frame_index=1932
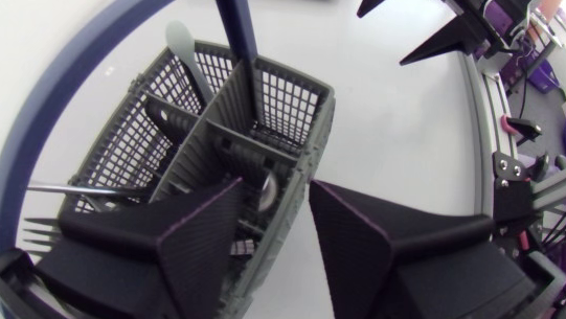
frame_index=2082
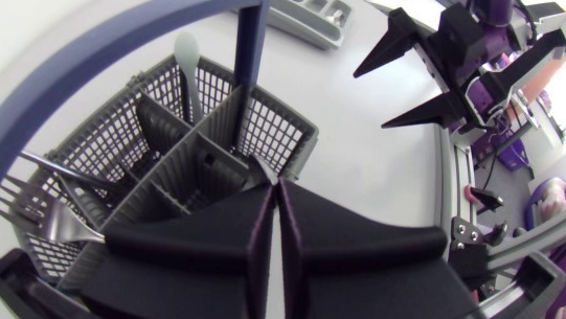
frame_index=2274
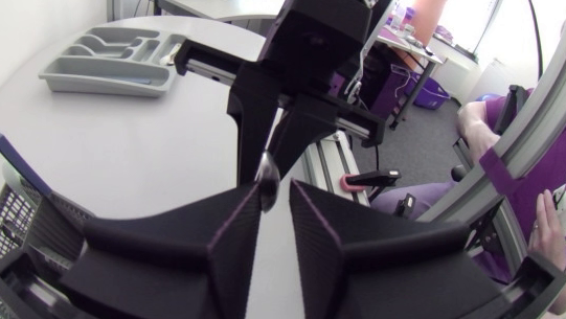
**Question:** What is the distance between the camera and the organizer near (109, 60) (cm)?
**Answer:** 39.4 cm

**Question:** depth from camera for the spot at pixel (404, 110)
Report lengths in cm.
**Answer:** 183.7 cm

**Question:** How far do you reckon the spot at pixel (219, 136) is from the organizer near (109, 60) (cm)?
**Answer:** 32.9 cm

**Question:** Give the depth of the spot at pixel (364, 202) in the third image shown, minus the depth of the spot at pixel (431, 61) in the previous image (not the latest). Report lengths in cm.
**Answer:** 14.6 cm

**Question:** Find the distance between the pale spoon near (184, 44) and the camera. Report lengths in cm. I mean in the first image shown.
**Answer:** 17.2 cm

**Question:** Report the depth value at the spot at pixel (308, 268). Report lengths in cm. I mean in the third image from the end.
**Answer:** 22.9 cm

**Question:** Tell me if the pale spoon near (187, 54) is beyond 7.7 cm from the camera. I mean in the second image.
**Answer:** yes

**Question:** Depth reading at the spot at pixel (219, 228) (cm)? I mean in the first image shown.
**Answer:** 8.3 cm

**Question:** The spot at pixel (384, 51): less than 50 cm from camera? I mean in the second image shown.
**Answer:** yes

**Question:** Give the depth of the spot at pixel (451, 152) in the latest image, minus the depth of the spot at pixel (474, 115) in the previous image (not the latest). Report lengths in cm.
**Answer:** 181.1 cm

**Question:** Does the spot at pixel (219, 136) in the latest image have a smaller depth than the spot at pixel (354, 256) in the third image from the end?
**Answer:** no

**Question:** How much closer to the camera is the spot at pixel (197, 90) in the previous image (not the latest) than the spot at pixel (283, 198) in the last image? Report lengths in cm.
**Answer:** 15.7 cm

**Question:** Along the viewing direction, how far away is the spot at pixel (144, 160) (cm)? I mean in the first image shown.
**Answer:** 20.1 cm

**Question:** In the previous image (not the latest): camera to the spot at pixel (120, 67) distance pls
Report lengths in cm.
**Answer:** 29.8 cm

